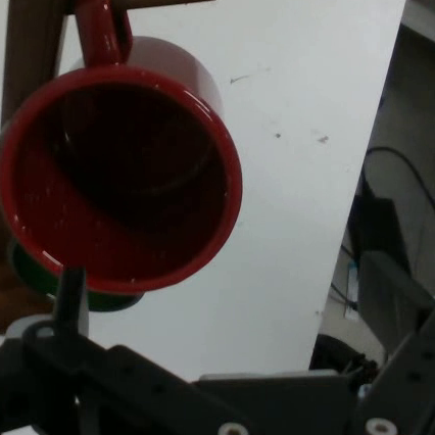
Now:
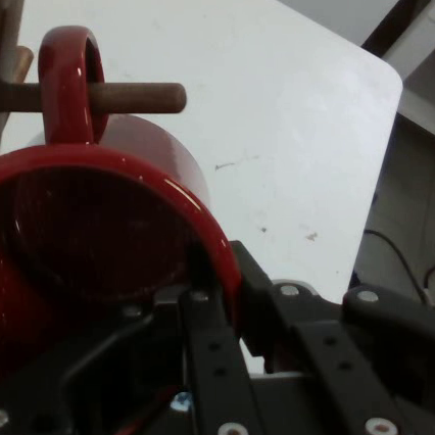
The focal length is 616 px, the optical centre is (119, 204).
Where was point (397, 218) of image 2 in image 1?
[408, 131]
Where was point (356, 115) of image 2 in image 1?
[363, 25]
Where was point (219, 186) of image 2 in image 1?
[236, 99]
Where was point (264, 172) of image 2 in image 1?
[278, 83]
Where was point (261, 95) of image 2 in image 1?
[272, 11]
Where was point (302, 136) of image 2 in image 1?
[312, 48]
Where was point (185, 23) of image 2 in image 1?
out of view
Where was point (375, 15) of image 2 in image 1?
out of view
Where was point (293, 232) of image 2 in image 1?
[307, 137]
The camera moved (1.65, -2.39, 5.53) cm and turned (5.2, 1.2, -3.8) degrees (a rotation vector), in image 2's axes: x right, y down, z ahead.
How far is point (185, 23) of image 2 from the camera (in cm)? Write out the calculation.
In image 1: out of view, so can't triangulate
Estimated depth ≈ 65.9 cm
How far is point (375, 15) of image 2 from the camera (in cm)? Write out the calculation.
In image 1: out of view, so can't triangulate
Estimated depth ≈ 105.3 cm
